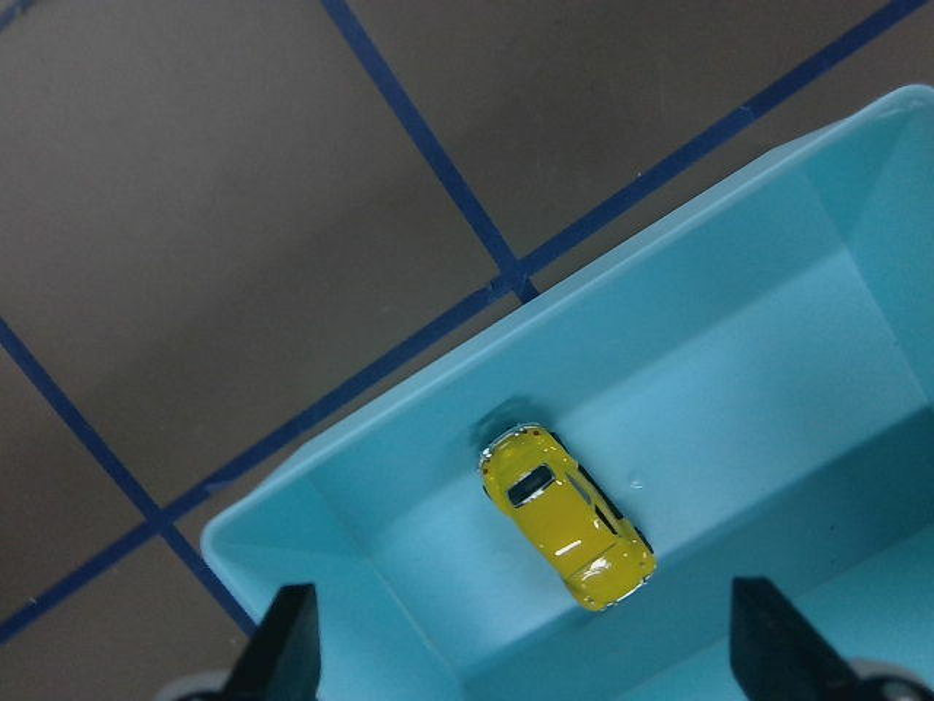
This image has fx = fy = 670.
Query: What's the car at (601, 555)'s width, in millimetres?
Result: 44 millimetres
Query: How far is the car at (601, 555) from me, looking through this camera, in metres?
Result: The depth is 0.340 metres.
